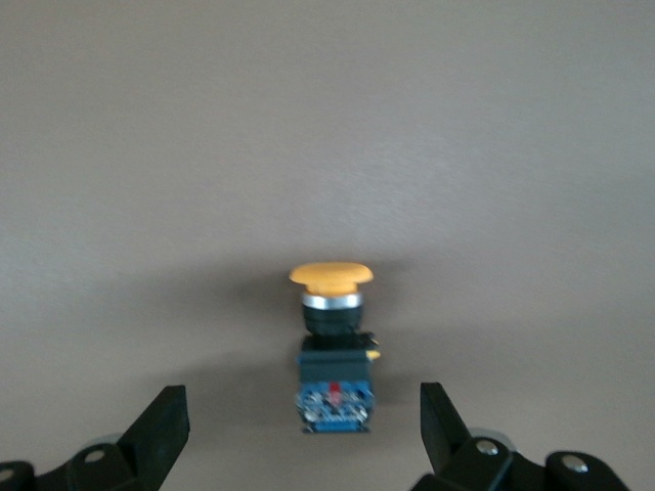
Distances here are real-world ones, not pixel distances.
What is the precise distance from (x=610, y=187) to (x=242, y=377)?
0.22m

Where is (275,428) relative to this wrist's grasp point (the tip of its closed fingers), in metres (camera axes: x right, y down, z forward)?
(-0.018, 0.037, 0.047)

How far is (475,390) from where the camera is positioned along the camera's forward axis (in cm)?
20.6

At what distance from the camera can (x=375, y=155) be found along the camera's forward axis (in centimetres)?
20.5

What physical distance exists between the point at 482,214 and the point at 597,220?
0.06 metres

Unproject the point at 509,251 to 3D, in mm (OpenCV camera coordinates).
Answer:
(93, 2, 204)

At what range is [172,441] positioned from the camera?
13.5 cm

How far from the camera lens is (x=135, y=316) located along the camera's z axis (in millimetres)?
212

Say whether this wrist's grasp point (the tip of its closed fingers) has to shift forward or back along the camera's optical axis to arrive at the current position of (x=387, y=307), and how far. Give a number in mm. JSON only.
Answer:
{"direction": "forward", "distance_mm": 43}

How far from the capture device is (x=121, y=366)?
0.21 m

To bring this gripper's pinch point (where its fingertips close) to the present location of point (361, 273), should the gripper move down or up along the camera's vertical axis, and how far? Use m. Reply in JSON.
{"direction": "up", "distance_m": 0.047}

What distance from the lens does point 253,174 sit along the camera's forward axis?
0.21m

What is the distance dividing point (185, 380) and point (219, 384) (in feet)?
0.06

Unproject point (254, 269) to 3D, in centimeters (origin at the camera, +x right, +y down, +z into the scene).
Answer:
(-4.0, 1.2, 20.9)

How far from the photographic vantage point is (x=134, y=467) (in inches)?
4.38

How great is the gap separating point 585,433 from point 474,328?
8.0cm

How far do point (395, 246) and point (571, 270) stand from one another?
92mm

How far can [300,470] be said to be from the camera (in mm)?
211

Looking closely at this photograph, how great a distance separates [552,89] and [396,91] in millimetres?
80

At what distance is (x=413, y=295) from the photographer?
0.675 feet

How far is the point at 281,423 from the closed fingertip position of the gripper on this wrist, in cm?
6.0

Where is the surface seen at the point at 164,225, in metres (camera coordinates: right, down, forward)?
(-0.088, -0.011, 0.211)
